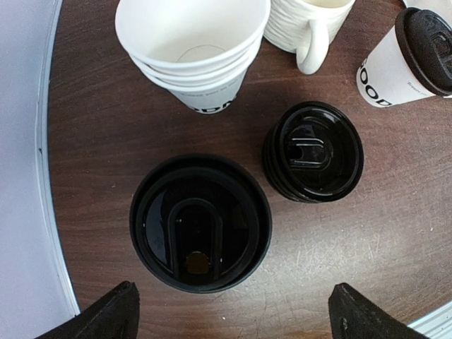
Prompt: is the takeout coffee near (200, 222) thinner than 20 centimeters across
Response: Yes.

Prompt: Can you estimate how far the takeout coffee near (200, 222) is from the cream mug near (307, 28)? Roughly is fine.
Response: 0.20 meters.

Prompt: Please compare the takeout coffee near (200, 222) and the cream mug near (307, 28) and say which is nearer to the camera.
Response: The takeout coffee.

